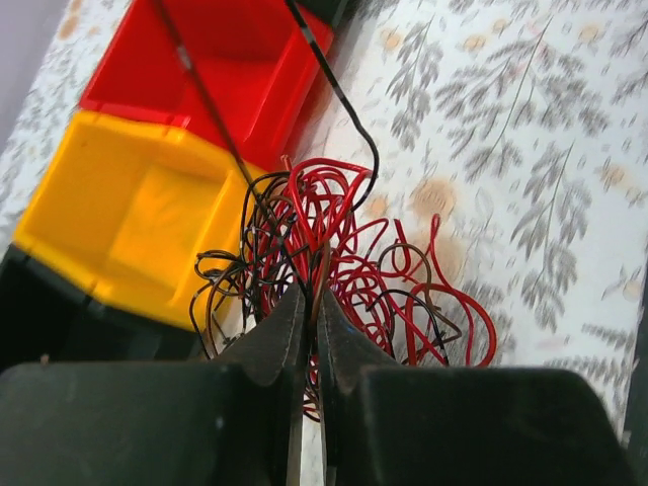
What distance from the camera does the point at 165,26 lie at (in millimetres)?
358

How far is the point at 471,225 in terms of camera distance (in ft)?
0.799

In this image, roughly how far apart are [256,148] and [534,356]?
0.216 metres

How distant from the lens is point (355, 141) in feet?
0.970

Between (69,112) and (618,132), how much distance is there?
558 millimetres

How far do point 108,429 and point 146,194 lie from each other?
0.382 meters

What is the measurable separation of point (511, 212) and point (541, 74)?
0.094 m

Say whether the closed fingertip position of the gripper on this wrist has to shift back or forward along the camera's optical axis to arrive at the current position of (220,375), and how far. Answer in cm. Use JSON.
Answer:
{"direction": "back", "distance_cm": 11.0}

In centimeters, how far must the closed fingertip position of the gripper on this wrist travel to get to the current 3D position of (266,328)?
5.3

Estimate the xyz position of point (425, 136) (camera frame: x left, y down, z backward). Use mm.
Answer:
(-76, -76, -273)

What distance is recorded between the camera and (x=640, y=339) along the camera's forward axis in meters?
0.194

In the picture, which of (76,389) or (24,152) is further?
(24,152)

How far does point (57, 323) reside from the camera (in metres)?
0.356

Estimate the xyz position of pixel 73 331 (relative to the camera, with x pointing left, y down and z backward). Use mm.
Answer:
(227, 80, -368)

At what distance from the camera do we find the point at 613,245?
209 millimetres

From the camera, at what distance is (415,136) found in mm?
276

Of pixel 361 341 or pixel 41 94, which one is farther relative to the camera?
pixel 41 94

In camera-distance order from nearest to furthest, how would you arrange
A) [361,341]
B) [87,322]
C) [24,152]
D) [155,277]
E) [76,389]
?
[76,389] < [361,341] < [155,277] < [87,322] < [24,152]

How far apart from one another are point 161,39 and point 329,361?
0.382 metres

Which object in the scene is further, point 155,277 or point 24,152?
point 24,152

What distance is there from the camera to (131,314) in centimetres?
25.5

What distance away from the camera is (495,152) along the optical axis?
249 mm

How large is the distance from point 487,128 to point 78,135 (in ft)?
1.041

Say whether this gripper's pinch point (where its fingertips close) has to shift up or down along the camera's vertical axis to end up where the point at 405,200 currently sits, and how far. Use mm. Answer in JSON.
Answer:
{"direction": "up", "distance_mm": 49}

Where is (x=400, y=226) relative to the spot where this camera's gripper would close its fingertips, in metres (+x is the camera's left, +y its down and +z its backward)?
(-0.057, -0.031, -0.111)

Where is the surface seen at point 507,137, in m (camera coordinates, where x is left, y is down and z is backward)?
(-0.121, -0.069, -0.248)

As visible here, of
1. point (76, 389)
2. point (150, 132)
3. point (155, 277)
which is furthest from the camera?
point (155, 277)
